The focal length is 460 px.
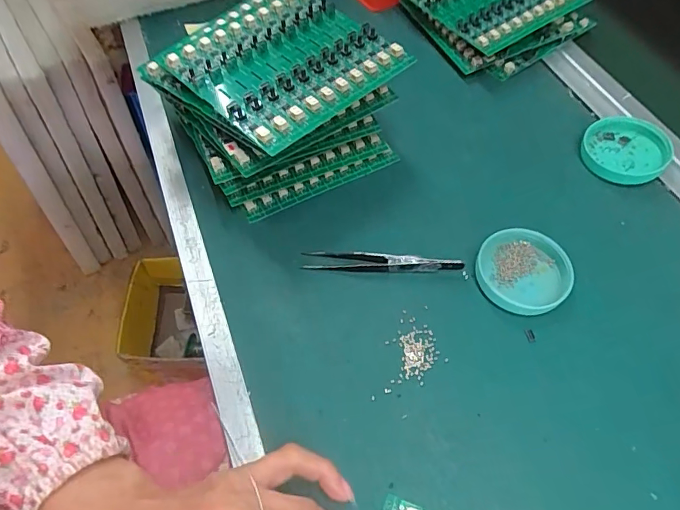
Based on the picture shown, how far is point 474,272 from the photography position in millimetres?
338

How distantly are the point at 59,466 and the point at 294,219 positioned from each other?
0.722 feet

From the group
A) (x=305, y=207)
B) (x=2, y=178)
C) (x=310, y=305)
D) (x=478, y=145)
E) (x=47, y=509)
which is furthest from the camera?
(x=2, y=178)

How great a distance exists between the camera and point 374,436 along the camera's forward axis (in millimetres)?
279

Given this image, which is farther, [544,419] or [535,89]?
[535,89]

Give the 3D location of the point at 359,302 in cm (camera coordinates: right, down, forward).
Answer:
(1.4, 3.4, 32.6)

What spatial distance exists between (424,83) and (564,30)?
0.582 ft

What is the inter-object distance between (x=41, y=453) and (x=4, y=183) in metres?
1.935

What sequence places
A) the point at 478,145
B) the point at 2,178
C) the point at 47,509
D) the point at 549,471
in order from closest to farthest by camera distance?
the point at 47,509, the point at 549,471, the point at 478,145, the point at 2,178

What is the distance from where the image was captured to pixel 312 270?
341 mm

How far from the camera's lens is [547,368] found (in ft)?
0.985

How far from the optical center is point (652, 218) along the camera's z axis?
364 millimetres

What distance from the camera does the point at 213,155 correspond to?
14.09 inches

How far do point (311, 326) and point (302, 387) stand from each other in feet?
0.138

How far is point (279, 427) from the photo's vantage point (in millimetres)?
282

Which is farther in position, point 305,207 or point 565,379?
point 305,207

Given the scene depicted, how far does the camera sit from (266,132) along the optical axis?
297 millimetres

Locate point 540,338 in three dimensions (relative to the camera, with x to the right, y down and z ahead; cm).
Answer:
(13.5, 5.6, 31.0)

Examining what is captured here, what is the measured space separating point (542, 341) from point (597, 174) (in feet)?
0.568

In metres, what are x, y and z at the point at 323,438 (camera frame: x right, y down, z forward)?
(-0.010, 0.112, 0.279)

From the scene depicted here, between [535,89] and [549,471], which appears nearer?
[549,471]

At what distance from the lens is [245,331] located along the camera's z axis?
31.5 centimetres

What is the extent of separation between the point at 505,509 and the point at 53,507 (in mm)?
242
